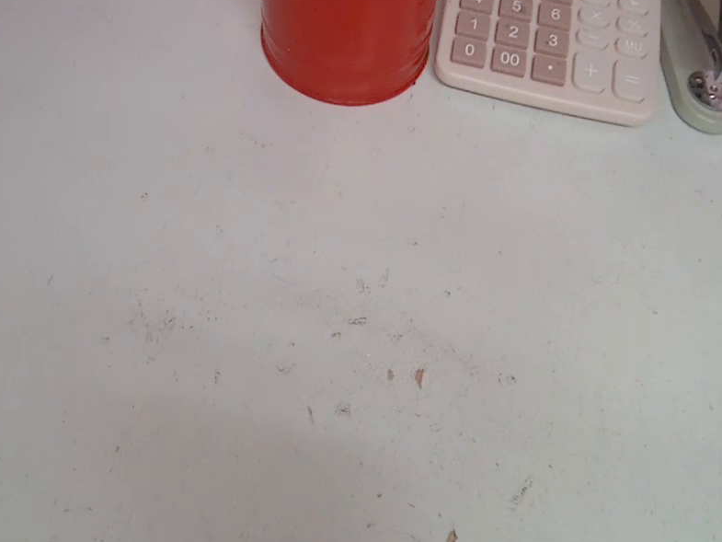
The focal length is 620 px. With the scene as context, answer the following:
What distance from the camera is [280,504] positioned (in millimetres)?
224

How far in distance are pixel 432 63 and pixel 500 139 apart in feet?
0.188

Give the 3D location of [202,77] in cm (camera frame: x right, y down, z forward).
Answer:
(-8.2, -9.2, 32.6)

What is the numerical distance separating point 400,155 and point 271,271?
9.0 centimetres

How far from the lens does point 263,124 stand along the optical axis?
315mm

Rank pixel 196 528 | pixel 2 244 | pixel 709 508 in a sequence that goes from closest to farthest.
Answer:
pixel 196 528 → pixel 709 508 → pixel 2 244

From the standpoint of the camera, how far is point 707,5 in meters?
0.340

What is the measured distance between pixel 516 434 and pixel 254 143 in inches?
6.99

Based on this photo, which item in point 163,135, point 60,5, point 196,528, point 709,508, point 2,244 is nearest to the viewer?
point 196,528

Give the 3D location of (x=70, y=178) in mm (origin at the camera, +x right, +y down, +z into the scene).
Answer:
(-134, -39, 286)

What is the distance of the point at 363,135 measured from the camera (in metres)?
0.319

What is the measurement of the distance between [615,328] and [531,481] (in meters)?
0.081

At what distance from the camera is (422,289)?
0.277m

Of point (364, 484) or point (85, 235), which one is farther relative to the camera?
point (85, 235)

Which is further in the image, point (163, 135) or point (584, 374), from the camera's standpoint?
point (163, 135)

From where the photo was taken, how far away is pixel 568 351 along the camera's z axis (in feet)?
0.885

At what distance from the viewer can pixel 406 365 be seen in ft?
0.846

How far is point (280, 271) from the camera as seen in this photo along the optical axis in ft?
0.898

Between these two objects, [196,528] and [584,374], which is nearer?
[196,528]

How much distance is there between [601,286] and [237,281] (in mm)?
166

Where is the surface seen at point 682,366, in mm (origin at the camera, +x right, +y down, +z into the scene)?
(141, 40, 272)

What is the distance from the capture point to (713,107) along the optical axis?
1.126 ft

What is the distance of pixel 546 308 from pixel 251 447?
0.142m
